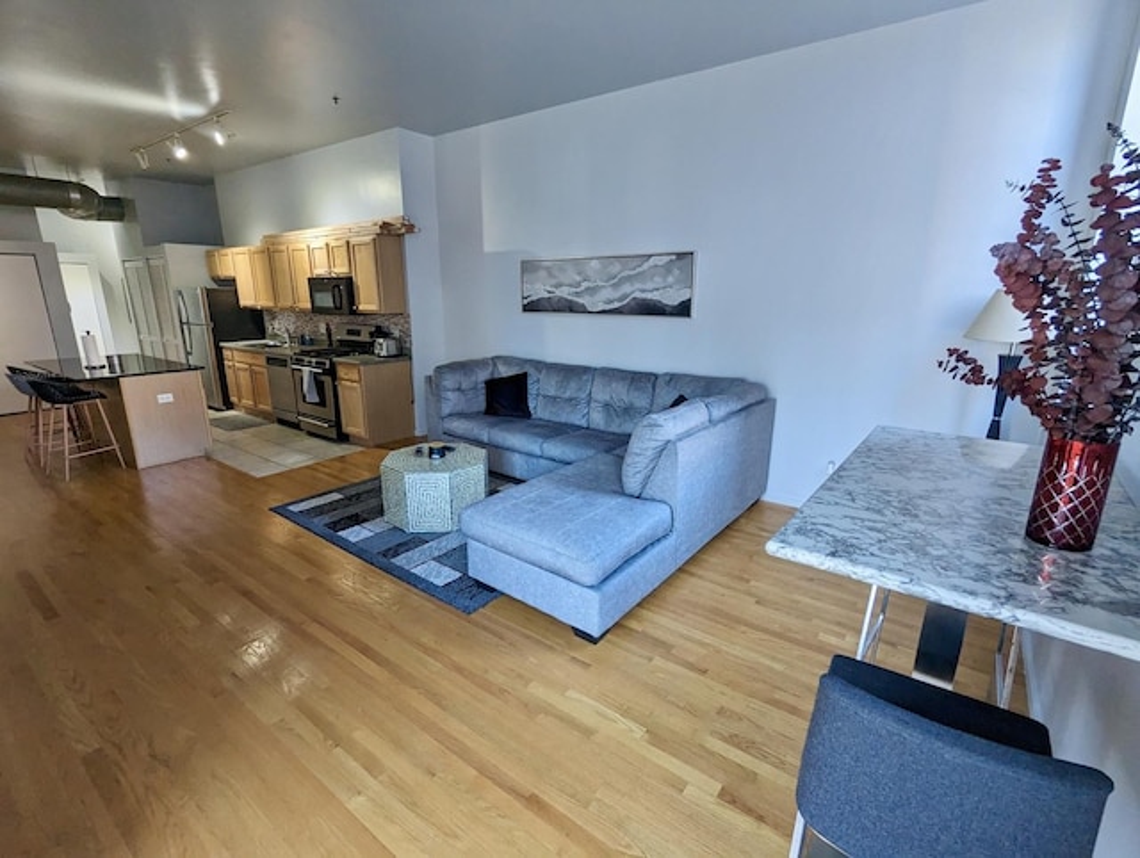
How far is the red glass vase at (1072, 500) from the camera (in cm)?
105.8
